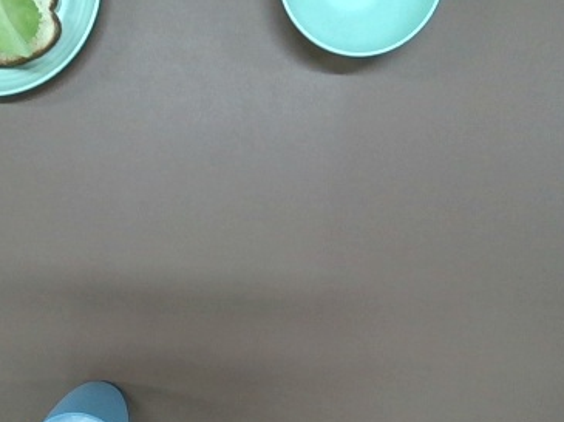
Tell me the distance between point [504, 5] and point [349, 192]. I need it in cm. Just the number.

21.3

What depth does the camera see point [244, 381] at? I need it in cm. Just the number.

57.1

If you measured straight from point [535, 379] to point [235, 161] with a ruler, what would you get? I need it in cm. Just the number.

36.5

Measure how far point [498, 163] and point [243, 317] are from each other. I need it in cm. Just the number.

27.6

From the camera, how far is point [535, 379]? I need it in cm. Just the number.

60.8

